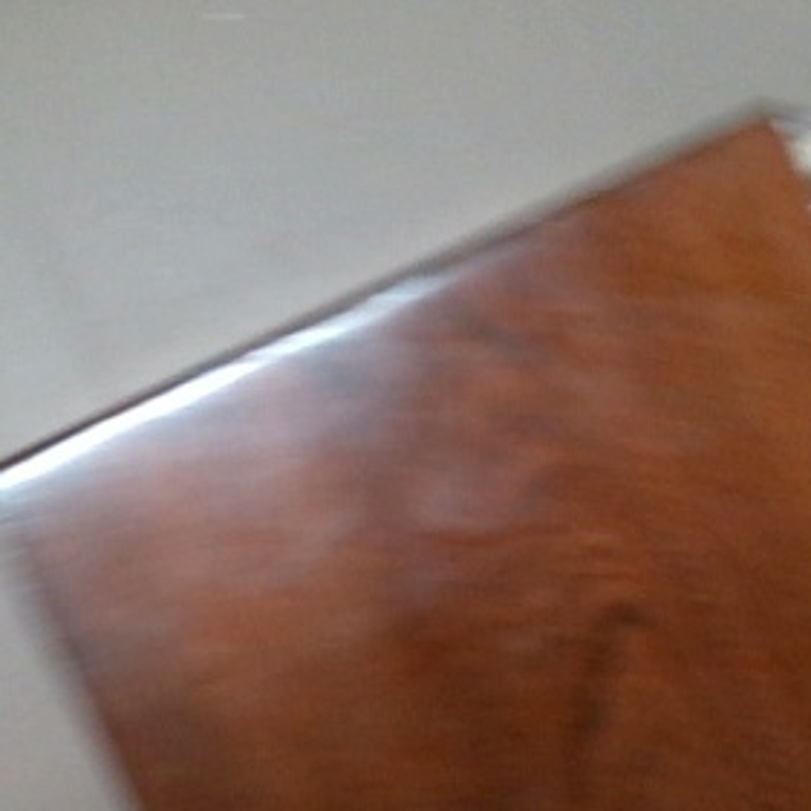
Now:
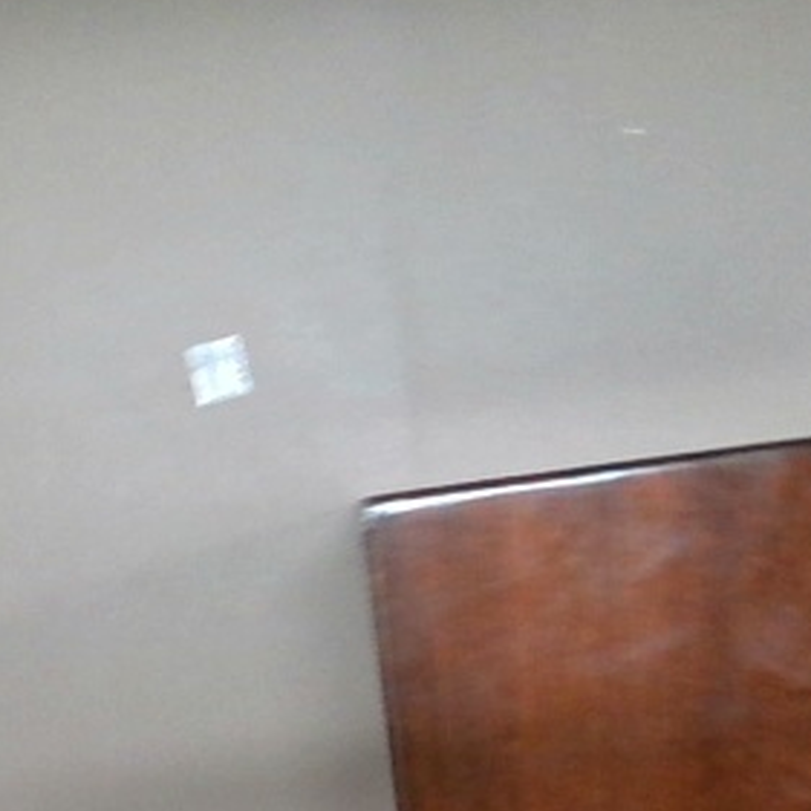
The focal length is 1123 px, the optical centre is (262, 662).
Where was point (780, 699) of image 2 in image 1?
[470, 554]
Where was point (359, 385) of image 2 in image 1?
[33, 361]
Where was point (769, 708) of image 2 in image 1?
[462, 566]
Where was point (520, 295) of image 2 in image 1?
[167, 219]
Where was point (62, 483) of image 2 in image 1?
out of view
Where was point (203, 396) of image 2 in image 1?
out of view
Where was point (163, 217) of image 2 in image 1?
out of view
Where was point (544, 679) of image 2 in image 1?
[219, 610]
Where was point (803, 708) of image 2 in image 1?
[497, 555]
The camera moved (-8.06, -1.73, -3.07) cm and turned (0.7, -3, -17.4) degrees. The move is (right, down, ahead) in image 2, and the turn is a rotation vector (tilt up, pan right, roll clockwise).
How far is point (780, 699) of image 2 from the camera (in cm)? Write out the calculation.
Same point in image 1: (470, 554)
Lens distortion: small
Without the rotation = (470, 554) rotated by (-0.7, 3, 17.4) degrees = (551, 643)
Parallax in x = 551 − 780 = -229 px
Pixels from centre = 551 − 262 = 289 px
Depth = (focal length × move right − pixels from centre × move ahead) / parallax = (1123 × (-8.06) − 289 × (-3.07)) / (-229) = (-9051.38 − (-887.23)) / (-229) = -8164.15 / (-229) = 35.7 cm
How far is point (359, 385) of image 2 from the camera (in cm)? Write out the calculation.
Same point in image 1: (33, 361)
Lens distortion: small
Without the rotation = (33, 361) rotated by (-0.7, 3, 17.4) degrees = (190, 332)
Parallax in x = 190 − 359 = -169 px
Pixels from centre = 190 − 262 = -72 px
Depth = (focal length × move right − pixels from centre × move ahead) / parallax = (1123 × (-8.06) − (-72) × (-3.07)) / (-169) = (-9051.38 − 221.04) / (-169) = -9272.42 / (-169) = 54.9 cm
